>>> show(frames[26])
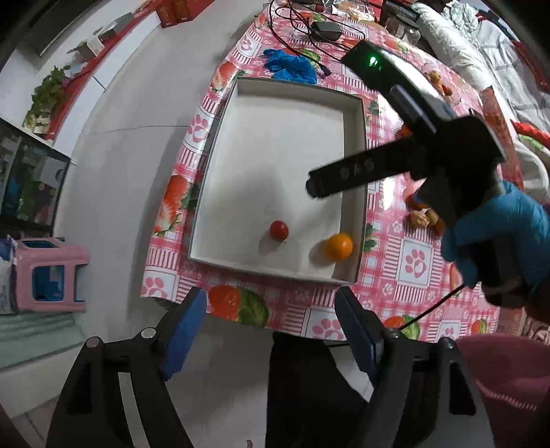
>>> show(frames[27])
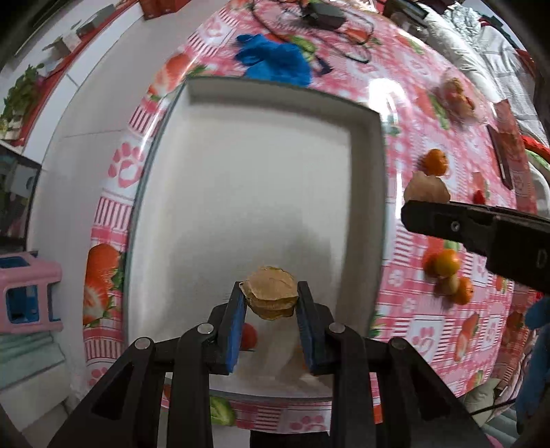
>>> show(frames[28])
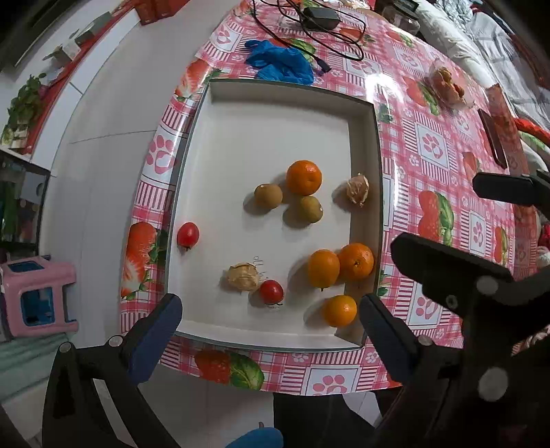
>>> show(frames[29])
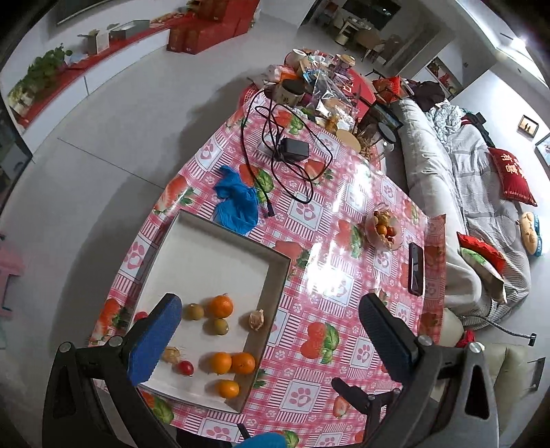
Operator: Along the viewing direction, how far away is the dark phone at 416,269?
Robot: 52.9 cm
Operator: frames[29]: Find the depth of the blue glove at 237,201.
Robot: 38.3 cm
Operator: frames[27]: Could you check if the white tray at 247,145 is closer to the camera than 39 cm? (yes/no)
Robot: yes
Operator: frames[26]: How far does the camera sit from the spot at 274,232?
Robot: 25.5 cm
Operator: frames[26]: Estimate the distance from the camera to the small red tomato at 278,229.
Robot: 25.4 cm
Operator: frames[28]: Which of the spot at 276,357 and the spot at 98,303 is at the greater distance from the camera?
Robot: the spot at 98,303
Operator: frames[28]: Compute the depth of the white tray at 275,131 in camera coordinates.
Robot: 22.9 cm
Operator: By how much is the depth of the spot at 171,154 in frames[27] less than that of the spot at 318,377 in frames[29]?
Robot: 15.8 cm
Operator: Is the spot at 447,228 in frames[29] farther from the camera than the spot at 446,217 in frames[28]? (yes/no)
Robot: yes
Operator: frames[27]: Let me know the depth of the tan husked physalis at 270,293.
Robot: 10.5 cm
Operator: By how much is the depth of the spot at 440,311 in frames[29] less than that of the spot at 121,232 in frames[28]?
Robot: 27.8 cm
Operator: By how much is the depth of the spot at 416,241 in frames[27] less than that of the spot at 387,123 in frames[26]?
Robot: 9.8 cm
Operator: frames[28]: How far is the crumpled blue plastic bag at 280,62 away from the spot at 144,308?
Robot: 36.5 cm
